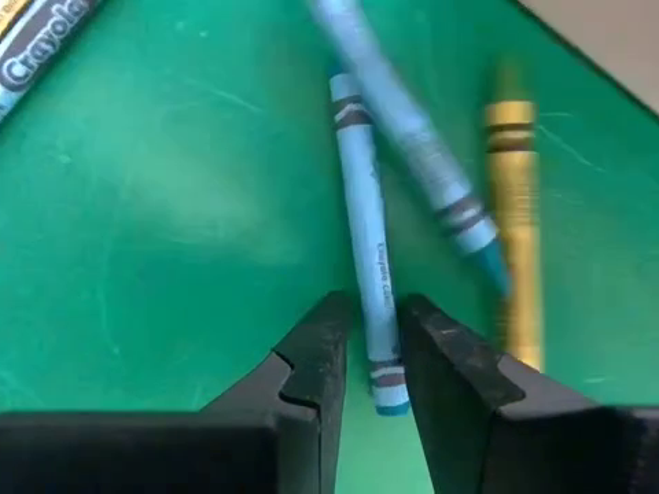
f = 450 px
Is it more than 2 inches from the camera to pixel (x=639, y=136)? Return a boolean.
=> true
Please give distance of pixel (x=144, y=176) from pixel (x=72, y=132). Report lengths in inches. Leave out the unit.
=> 0.8
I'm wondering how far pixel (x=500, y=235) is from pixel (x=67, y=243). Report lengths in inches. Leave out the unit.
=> 4.1
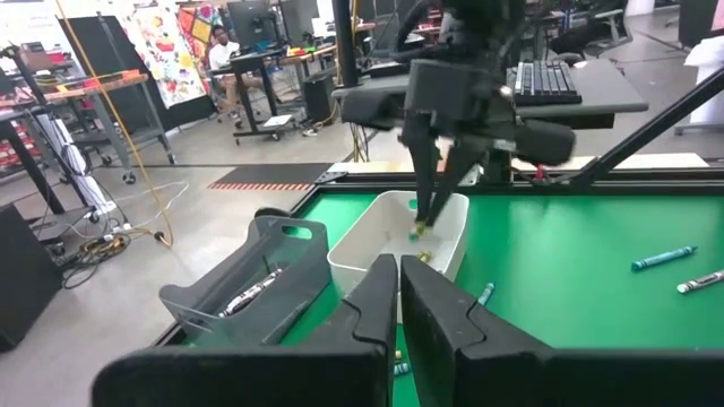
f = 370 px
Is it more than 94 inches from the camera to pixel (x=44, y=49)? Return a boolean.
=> true
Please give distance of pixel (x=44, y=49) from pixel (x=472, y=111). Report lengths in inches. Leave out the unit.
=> 225.1
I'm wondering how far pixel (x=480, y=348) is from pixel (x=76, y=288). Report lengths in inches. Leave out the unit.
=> 112.0
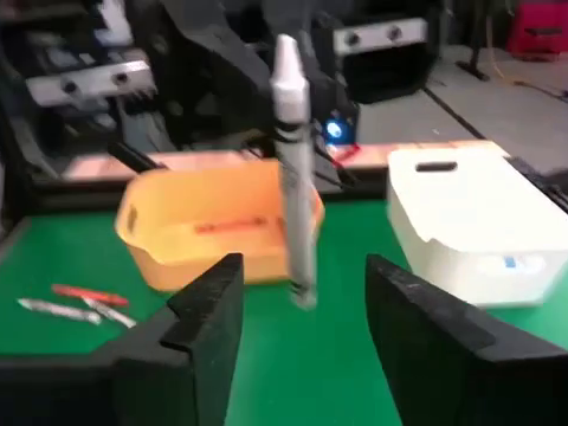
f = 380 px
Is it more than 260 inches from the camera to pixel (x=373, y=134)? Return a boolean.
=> false
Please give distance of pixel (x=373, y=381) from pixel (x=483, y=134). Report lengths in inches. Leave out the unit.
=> 114.1
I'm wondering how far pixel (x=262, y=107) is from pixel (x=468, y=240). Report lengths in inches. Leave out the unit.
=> 11.8
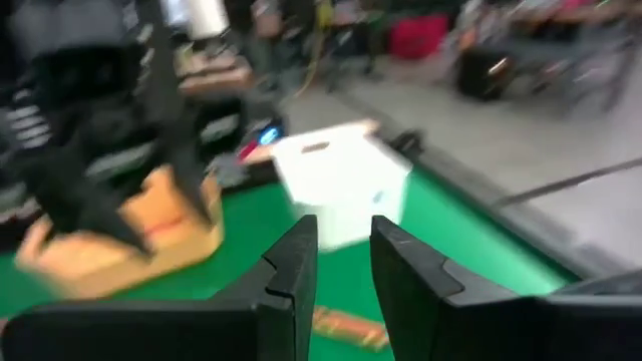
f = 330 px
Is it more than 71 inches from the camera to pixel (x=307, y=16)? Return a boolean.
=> true
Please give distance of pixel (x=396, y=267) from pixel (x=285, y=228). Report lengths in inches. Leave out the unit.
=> 15.5
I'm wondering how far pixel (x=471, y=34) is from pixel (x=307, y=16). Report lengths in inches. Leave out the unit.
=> 75.5
